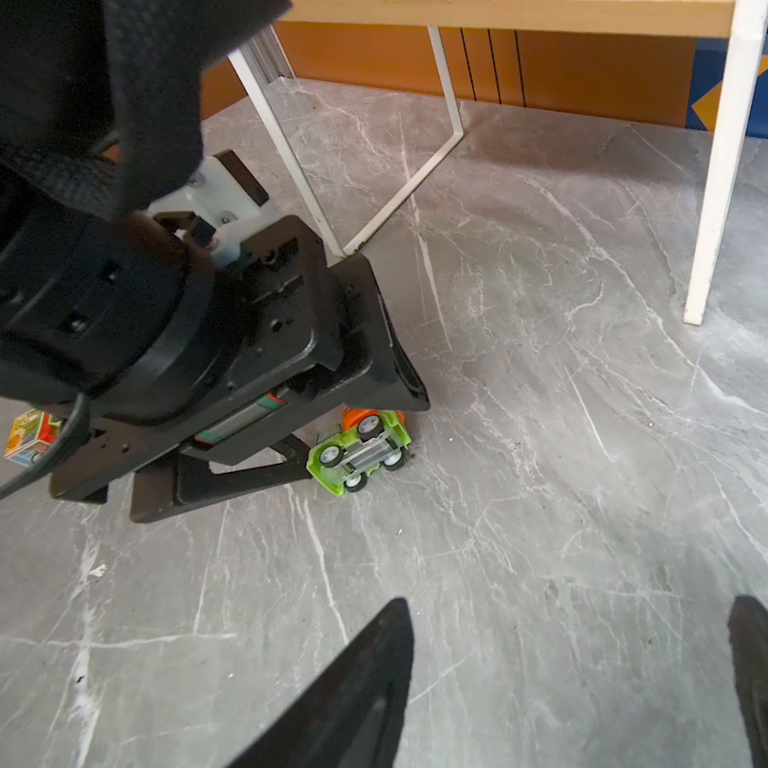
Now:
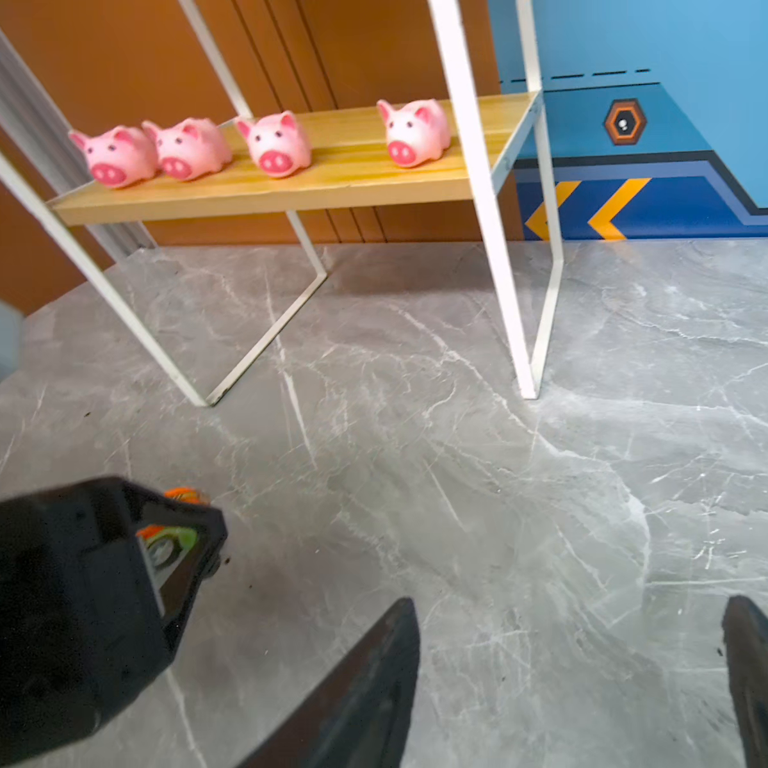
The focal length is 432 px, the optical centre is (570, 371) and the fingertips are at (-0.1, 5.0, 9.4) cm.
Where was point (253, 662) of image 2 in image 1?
[387, 537]
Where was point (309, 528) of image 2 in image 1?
[442, 413]
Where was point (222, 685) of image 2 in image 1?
[358, 551]
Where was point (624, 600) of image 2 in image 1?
out of view
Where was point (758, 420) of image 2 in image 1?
out of view
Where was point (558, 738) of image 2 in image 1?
[712, 730]
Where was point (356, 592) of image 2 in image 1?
[491, 495]
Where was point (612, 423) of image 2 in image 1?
out of view
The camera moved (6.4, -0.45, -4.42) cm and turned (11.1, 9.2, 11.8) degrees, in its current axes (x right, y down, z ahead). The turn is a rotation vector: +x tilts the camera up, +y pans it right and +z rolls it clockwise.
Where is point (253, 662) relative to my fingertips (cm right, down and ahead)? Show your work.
Match in image 1: (387, 537)
Lens distortion: small
Corrected for the turn = (387, 537) rotated by (-11.1, -9.2, -11.8) degrees = (328, 713)
Shift in x = 328 − 253 = 75 px
Pixels from centre = 328 − 570 = -242 px
Depth = (focal length × move right − pixels from centre × move ahead) / shift = (432 × 6.4 − (-242) × (-4.42)) / 75 = (2764.8 − 1069.64) / 75 = 1695.16 / 75 = 22.6 cm
Right of the camera ≈ -16.6 cm
Down from the camera ≈ 14.3 cm
From the fingertips = (right, down, depth) − fingertips = (-16.6, 14.3, 22.6) − (-0.1, 5.0, 9.4) = (-16.5, 9.3, 13.2) cm
If I closed now, would that point be between the fingertips? no
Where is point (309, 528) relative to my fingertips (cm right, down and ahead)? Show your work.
Match in image 1: (442, 413)
Lens distortion: small
Corrected for the turn = (442, 413) rotated by (-11.1, -9.2, -11.8) degrees = (376, 542)
Shift in x = 376 − 309 = 67 px
Pixels from centre = 376 − 570 = -194 px
Depth = (focal length × move right − pixels from centre × move ahead) / shift = (432 × 6.4 − (-194) × (-4.42)) / 67 = (2764.8 − 857.48) / 67 = 1907.32 / 67 = 28.5 cm
Right of the camera ≈ -17.3 cm
Down from the camera ≈ 9.7 cm
From the fingertips = (right, down, depth) − fingertips = (-17.3, 9.7, 28.5) − (-0.1, 5.0, 9.4) = (-17.2, 4.7, 19.1) cm
If I closed now, would that point be between the fingertips? no
